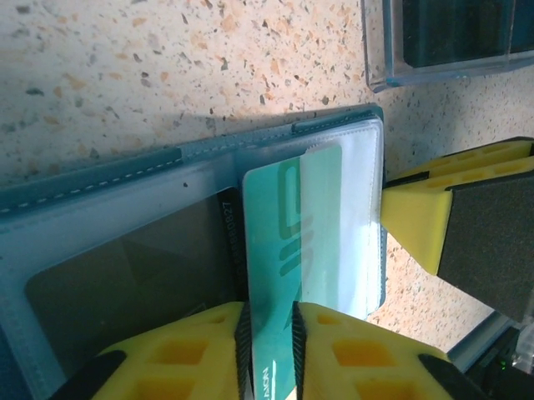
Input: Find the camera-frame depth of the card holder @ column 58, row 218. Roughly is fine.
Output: about 0.07 m
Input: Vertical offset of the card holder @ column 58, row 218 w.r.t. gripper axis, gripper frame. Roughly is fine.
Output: up: 0.04 m
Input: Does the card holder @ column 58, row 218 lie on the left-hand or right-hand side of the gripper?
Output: left
